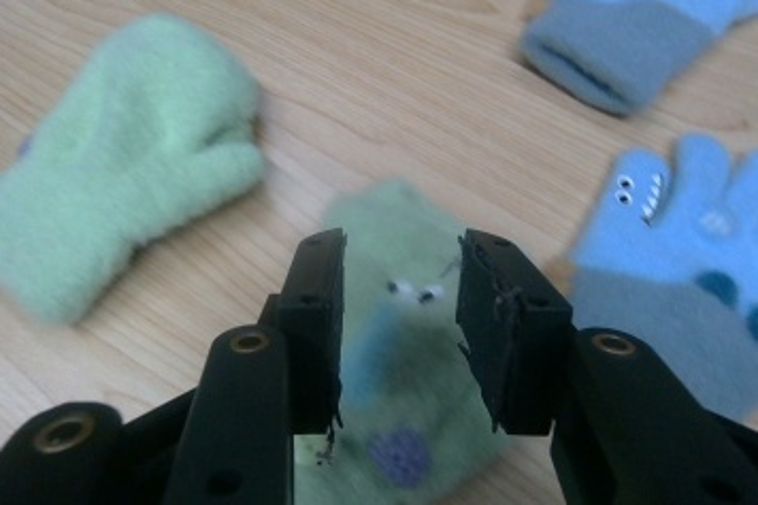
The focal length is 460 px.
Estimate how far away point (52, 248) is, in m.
0.143
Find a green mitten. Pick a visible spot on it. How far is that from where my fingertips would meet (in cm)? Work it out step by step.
Where the fingertips would meet: at (393, 275), depth ≈ 11.2 cm
Green mitten: at (139, 156), depth ≈ 15.5 cm
Ahead = object depth - fingertip depth = 15.5 - 11.2 = 4.3 cm
Right of the fingertips ≈ -8.2 cm
Down from the fingertips ≈ -3.7 cm
Total distance = sqrt(ahead^2 + right^2 + down^2) = sqrt(4.3^2 + (-8.2)^2 + (-3.7)^2) = 10.0 cm
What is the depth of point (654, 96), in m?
0.178
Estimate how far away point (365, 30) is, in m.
0.209
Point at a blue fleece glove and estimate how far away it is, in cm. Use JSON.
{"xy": [610, 43], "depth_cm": 18.5}
